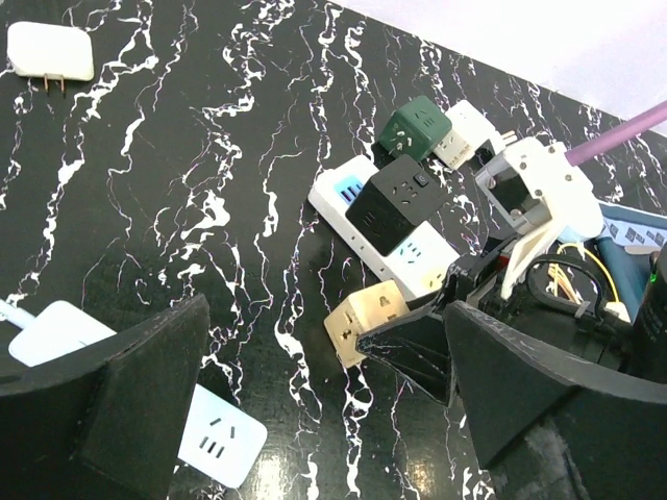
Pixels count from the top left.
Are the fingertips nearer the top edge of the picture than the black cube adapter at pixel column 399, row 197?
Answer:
No.
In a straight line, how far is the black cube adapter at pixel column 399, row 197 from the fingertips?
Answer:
Approximately 21.6 centimetres.
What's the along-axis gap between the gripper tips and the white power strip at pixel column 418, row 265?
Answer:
Approximately 16.8 centimetres.
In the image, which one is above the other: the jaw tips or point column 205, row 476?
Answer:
The jaw tips.
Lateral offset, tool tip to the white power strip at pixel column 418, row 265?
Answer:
Right 8.2 centimetres.
